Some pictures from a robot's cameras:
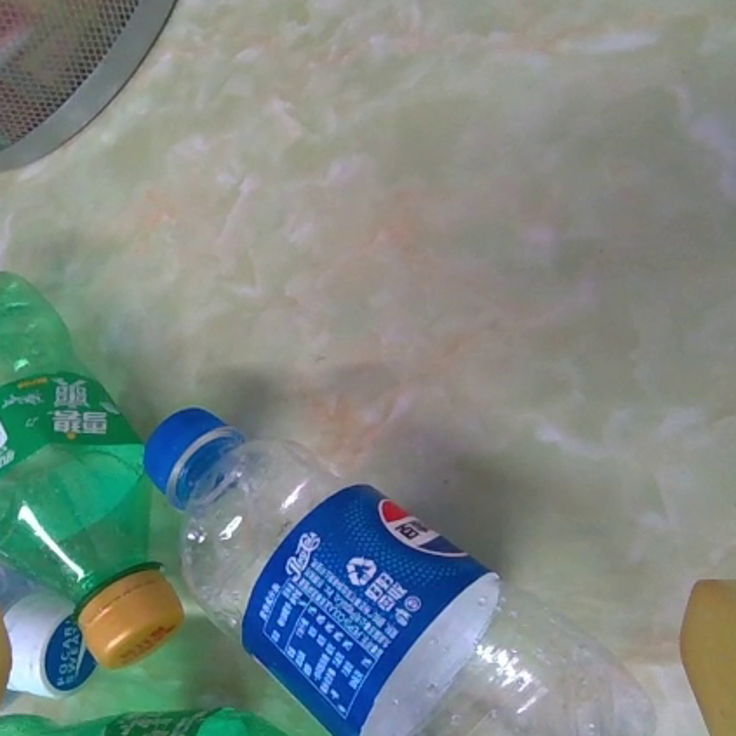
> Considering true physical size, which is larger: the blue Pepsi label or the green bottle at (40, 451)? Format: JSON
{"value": "green bottle"}
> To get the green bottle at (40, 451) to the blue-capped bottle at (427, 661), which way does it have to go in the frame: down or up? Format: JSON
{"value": "down"}
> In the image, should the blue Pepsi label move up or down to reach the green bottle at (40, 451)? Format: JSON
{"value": "up"}
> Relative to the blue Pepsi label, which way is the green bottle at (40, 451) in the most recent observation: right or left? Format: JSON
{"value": "left"}
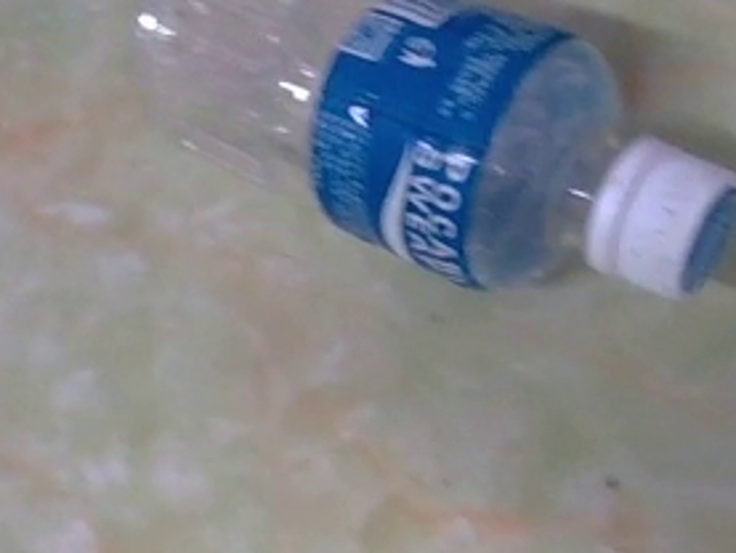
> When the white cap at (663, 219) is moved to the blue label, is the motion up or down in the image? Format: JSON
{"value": "up"}
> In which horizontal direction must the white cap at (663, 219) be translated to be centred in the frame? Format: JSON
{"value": "left"}
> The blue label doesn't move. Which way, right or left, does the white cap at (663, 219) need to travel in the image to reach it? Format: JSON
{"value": "left"}
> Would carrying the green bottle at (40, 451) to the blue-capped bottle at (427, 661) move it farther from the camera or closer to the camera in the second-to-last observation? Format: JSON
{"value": "closer"}
